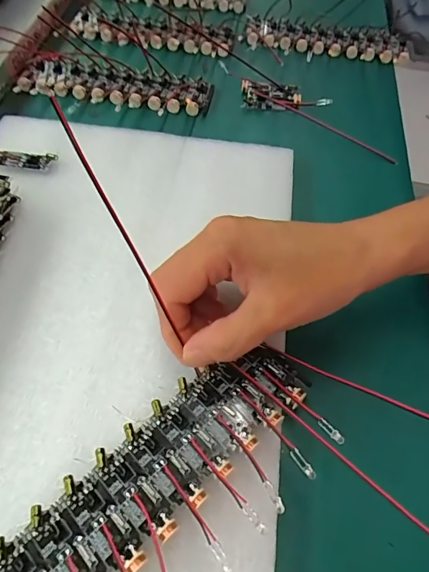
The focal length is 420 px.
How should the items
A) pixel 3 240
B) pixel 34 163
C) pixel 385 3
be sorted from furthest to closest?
1. pixel 385 3
2. pixel 34 163
3. pixel 3 240

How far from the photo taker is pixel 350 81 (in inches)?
14.81

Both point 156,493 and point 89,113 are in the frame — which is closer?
point 156,493

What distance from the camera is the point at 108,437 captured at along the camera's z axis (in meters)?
0.189

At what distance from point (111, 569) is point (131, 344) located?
0.314 feet

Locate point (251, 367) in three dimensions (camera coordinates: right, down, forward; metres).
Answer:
(0.018, 0.040, 0.209)

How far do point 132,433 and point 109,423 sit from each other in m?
0.013

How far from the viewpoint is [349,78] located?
0.381 metres

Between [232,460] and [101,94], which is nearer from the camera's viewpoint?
[232,460]

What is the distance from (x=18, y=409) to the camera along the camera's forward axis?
198 millimetres

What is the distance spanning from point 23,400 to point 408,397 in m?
0.193

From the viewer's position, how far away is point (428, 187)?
26.05 inches

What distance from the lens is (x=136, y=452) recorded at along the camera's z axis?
0.606 ft

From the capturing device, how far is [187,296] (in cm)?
18.3

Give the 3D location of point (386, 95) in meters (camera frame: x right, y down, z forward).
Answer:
(0.150, -0.167, 0.370)

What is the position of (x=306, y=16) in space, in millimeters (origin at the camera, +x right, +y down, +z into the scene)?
(187, -548, 859)

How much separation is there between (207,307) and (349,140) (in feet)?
0.644

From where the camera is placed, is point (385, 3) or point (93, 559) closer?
point (93, 559)

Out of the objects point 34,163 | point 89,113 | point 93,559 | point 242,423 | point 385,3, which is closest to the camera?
point 93,559

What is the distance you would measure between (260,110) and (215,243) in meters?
0.223

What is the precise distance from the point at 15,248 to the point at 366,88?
1.043ft

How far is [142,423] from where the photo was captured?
192 millimetres

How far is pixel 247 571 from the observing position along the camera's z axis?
163mm
